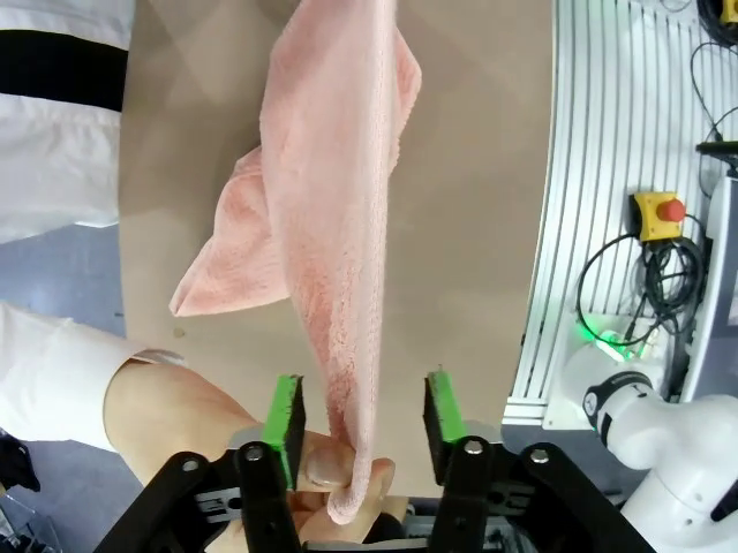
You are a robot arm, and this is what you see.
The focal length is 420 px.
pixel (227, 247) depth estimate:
0.541 metres
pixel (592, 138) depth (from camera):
0.604 metres
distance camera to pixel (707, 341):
0.614 metres
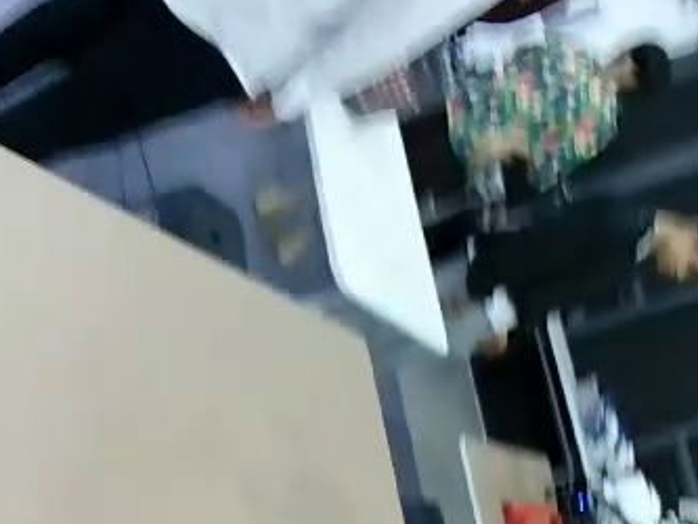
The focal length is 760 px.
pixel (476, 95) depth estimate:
2.568 metres
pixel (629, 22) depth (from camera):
4.237 metres
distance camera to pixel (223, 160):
2.878 metres
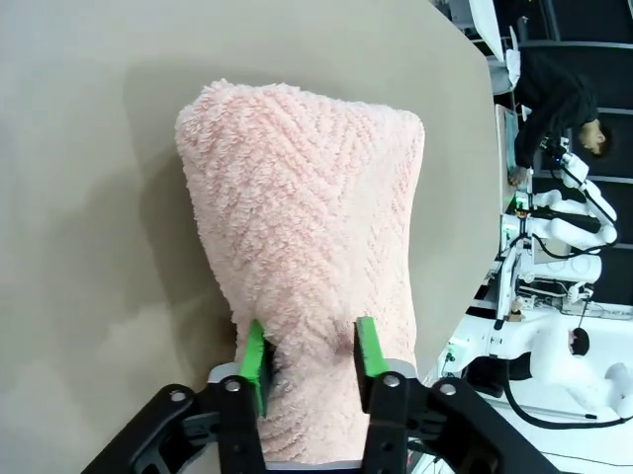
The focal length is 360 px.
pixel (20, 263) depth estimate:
0.109 metres
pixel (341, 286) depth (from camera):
0.153 metres
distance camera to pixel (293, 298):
0.140 metres
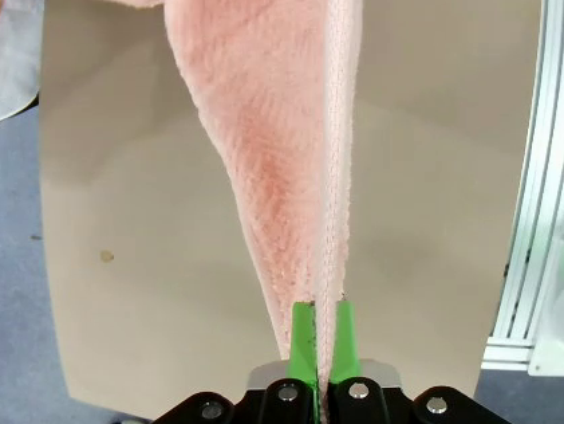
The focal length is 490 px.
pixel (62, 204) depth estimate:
0.597 metres
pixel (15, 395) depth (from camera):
1.894 metres
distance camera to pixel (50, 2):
0.530 metres
